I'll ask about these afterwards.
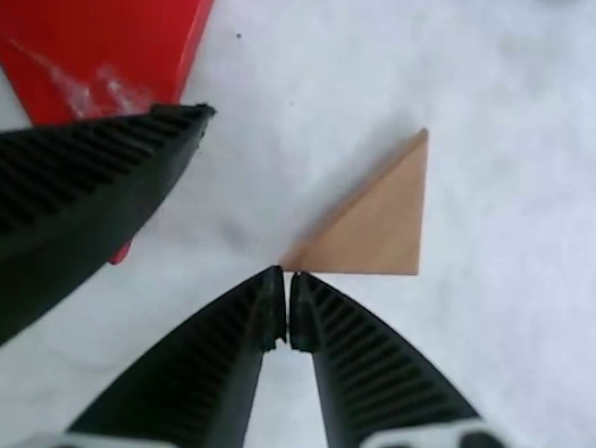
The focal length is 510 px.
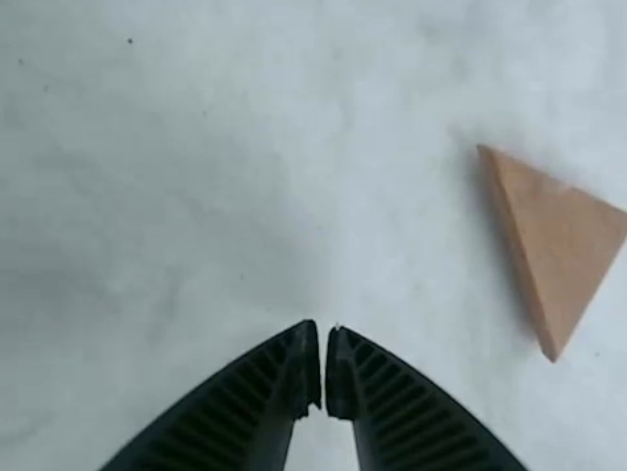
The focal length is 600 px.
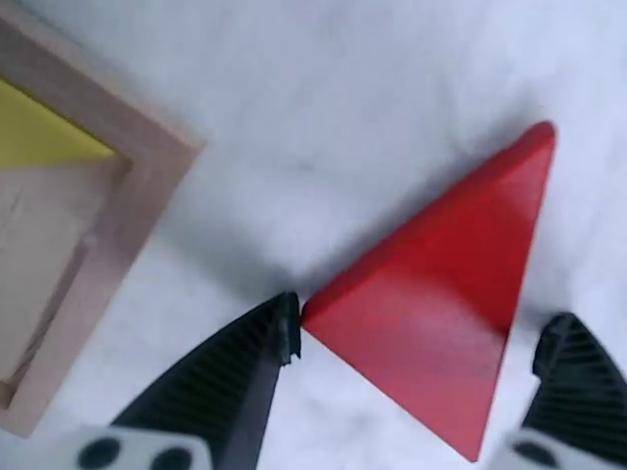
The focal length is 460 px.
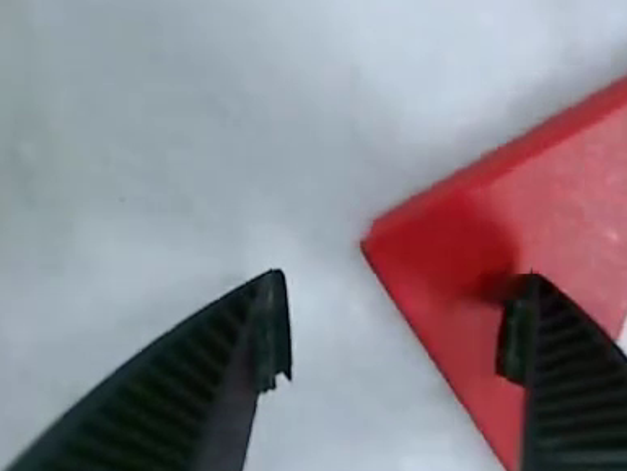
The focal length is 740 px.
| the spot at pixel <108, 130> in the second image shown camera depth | 14.0cm |
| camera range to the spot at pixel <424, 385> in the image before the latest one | 13.3cm |
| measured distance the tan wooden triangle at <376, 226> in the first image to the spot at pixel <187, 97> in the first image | 6.0cm |
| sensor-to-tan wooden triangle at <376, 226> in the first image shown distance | 13.5cm |
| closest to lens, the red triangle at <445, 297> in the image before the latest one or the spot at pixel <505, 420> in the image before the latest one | the red triangle at <445, 297> in the image before the latest one |
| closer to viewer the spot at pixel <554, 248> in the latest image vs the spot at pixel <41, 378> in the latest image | the spot at pixel <554, 248> in the latest image |
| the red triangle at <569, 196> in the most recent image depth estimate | 13.0cm |
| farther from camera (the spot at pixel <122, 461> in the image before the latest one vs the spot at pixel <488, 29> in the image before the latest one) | the spot at pixel <488, 29> in the image before the latest one |
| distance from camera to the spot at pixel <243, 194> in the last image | 14.5cm |
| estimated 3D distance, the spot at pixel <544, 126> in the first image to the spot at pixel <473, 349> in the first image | 6.8cm |
